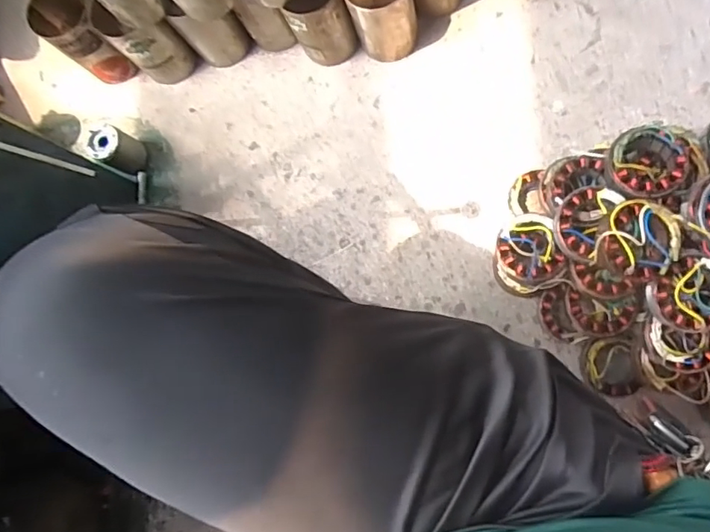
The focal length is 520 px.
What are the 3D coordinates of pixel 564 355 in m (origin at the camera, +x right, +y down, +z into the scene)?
(0.293, 0.125, 0.698)

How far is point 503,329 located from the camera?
723 millimetres

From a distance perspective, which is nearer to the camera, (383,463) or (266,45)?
(383,463)

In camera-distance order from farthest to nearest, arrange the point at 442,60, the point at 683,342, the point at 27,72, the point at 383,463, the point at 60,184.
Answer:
the point at 27,72 > the point at 442,60 > the point at 60,184 > the point at 683,342 > the point at 383,463

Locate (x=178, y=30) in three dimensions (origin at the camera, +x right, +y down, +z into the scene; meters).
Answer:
(-0.247, -0.335, 0.797)

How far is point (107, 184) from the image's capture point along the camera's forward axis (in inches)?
31.29

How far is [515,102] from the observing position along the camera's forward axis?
765mm

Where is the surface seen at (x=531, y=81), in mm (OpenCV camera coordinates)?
(266, -274, 764)

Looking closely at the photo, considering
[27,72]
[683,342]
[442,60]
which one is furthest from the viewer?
[27,72]

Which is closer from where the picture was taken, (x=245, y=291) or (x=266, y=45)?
(x=245, y=291)

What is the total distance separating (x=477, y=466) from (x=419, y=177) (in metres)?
0.538

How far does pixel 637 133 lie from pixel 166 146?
691 millimetres

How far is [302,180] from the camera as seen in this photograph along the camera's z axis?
822mm

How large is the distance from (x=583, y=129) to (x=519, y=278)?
0.911ft

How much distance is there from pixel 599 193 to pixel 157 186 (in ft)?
2.138

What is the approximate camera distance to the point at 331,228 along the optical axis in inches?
31.41

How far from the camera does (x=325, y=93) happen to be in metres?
0.829

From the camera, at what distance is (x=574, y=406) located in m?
0.356

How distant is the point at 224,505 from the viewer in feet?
1.083

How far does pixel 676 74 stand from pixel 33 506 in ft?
3.456

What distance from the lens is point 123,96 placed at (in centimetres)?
90.8

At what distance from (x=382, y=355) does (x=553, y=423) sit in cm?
12.0
